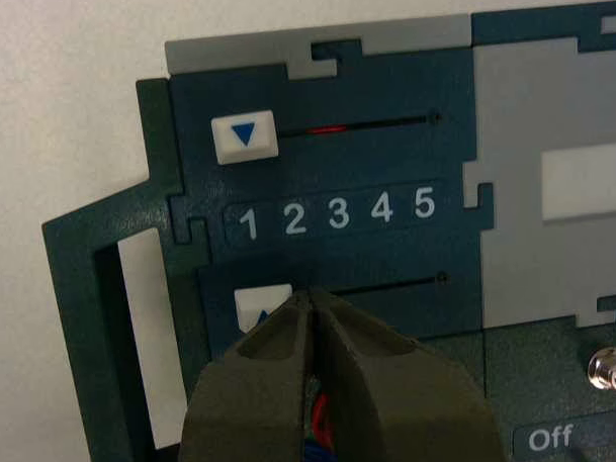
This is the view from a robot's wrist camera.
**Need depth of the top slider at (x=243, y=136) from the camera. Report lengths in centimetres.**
12.6

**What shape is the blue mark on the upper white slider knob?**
A triangle

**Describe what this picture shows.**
A dark gripper is positioned over the lower slider of a dark teal and grey panel with two white sliders, a handle on the left and an "Off" label at the lower right, all on a pale surface.

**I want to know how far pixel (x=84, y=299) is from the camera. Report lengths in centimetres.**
14.2

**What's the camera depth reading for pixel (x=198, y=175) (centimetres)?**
14.0

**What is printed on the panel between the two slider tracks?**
The numbers 1 to 5

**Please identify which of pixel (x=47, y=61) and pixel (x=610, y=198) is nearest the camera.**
pixel (x=610, y=198)

